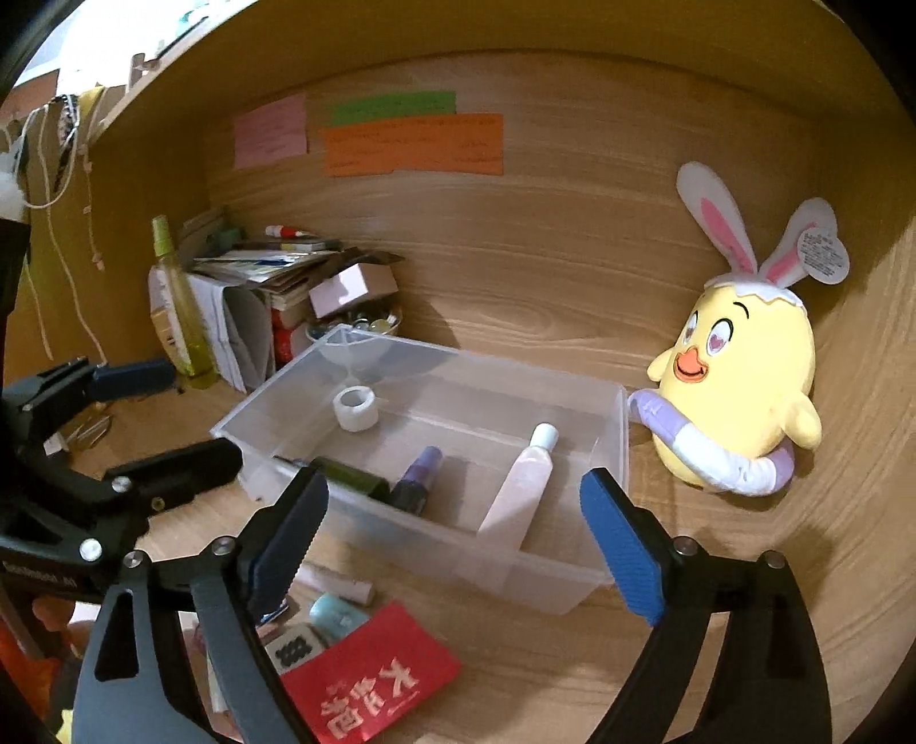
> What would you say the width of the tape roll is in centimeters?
It's about 3.8 centimeters across.
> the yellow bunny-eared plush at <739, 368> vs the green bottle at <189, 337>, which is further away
The green bottle is further.
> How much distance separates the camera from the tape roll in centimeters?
I'd estimate 32.1 centimeters.
